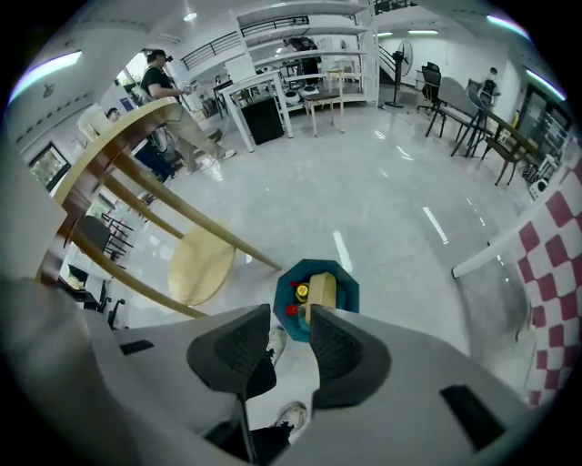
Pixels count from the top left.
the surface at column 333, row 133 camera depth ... 123.9 centimeters
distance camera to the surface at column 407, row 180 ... 78.6 centimeters
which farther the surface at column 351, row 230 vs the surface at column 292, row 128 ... the surface at column 292, row 128
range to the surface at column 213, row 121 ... 257.5 centimeters
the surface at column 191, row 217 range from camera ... 31.5 centimeters
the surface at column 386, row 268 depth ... 59.2 centimeters
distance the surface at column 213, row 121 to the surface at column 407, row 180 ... 412.0 centimeters
